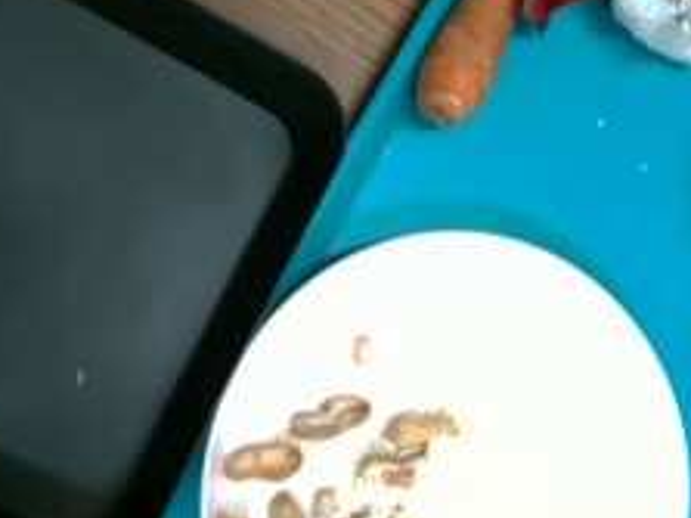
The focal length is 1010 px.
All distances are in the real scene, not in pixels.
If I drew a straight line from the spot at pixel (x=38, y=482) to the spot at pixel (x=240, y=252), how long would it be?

104mm

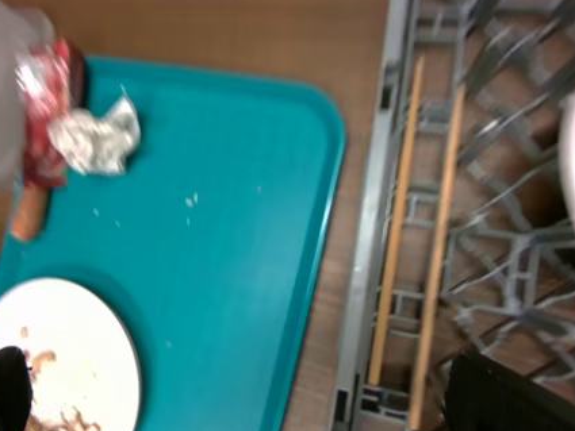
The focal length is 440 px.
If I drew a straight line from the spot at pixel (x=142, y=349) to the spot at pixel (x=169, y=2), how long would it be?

327mm

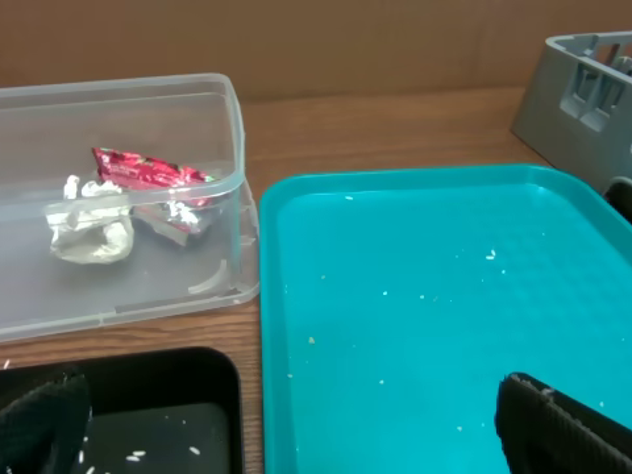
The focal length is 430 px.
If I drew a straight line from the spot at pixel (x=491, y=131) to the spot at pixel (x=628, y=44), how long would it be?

167mm

